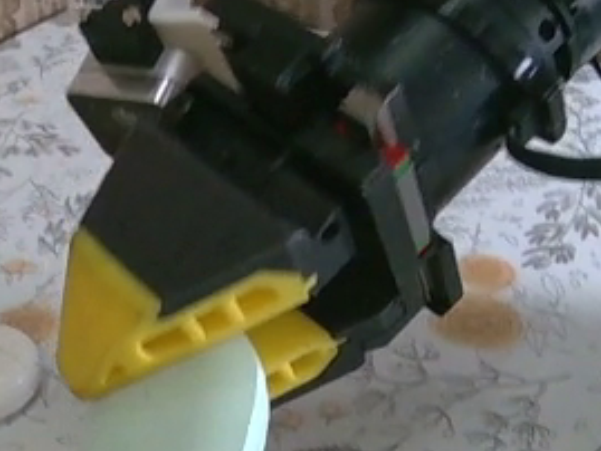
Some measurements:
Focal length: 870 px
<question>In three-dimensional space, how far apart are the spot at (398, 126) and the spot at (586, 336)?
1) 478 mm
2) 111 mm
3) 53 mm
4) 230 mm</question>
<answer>4</answer>
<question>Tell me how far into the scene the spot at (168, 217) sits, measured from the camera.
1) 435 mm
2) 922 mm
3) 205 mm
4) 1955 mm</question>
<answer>3</answer>
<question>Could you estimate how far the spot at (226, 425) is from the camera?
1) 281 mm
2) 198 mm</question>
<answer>2</answer>
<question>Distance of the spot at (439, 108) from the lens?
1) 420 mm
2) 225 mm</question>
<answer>2</answer>
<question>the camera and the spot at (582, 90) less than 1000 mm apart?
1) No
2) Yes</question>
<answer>2</answer>
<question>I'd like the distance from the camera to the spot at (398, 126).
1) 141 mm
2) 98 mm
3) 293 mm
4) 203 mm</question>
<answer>4</answer>
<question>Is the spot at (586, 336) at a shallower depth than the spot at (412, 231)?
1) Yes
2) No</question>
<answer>2</answer>
